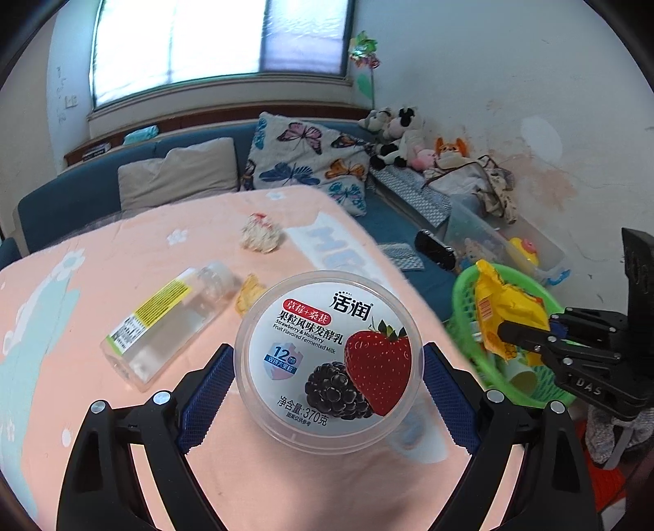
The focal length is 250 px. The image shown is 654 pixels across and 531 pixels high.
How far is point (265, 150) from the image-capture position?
98.2 cm

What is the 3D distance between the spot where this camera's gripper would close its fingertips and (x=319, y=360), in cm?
2.6

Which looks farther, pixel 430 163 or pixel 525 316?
pixel 430 163

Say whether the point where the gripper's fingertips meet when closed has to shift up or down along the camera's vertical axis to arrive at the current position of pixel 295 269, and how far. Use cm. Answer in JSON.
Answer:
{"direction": "up", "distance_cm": 4.6}

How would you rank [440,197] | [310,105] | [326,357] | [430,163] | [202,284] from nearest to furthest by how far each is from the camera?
[326,357] → [202,284] → [440,197] → [430,163] → [310,105]

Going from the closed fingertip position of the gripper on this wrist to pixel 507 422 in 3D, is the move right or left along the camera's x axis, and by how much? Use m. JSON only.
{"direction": "right", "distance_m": 0.056}

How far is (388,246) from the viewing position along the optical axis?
922mm

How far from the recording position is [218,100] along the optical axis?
1.32 m

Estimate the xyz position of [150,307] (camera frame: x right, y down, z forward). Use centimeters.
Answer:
(-16.6, 2.8, 19.4)

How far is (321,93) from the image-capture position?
155.2 centimetres

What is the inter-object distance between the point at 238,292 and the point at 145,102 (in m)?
1.86

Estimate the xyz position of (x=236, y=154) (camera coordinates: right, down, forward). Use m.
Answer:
(-0.429, -0.590, 1.045)

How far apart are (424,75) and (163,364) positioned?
1.54 meters

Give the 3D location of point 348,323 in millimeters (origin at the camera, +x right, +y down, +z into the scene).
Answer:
(10, 21, 115)

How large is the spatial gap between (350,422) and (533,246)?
78.6 centimetres

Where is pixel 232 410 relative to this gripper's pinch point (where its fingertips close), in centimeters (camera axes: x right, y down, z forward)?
(-8.2, 8.2, 5.8)

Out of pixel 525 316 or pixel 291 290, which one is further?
pixel 525 316

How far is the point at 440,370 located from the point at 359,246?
0.31 meters

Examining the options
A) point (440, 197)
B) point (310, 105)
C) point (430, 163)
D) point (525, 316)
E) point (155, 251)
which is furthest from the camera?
point (310, 105)

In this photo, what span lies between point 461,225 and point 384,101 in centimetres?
108.0

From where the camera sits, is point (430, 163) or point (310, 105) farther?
point (310, 105)

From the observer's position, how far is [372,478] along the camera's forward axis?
15.4 centimetres

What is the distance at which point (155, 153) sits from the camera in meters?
0.87

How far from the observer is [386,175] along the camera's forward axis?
116.7cm

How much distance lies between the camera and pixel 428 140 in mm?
1066

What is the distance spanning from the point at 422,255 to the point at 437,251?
66 mm

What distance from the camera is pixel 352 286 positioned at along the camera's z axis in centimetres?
12.7
